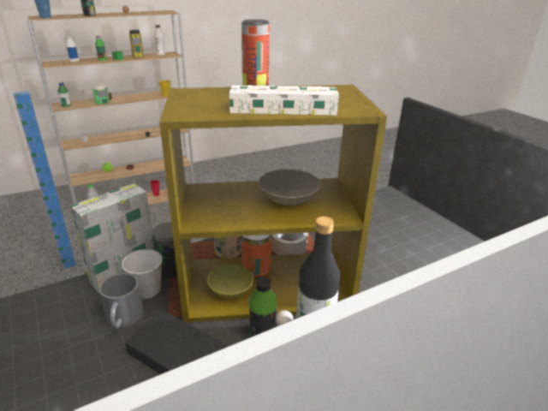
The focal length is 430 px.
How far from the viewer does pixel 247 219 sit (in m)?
0.865

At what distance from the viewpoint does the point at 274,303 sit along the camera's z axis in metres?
0.848

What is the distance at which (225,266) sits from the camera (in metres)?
1.038

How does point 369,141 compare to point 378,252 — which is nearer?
point 369,141

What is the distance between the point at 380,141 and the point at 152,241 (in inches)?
24.01

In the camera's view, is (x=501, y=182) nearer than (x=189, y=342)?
No

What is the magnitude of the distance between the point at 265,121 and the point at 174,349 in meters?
0.476

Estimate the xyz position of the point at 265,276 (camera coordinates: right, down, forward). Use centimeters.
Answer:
(-2.3, 17.5, 105.9)

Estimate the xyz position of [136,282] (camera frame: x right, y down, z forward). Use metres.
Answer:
(-0.305, 0.172, 0.938)

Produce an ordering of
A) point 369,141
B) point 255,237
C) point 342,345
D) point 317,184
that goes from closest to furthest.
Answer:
point 342,345, point 369,141, point 317,184, point 255,237

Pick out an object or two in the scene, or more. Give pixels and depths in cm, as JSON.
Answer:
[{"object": "jar", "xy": [257, 253], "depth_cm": 101.2}, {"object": "bowl", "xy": [288, 186], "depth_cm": 97.7}, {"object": "bottle", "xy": [262, 308], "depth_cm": 83.7}]

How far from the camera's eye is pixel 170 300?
993 mm

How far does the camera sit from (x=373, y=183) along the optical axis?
813mm

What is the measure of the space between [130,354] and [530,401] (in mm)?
849

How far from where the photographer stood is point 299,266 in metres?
1.094

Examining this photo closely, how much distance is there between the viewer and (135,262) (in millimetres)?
1021

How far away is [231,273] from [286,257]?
0.535ft

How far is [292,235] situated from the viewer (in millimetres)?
1211
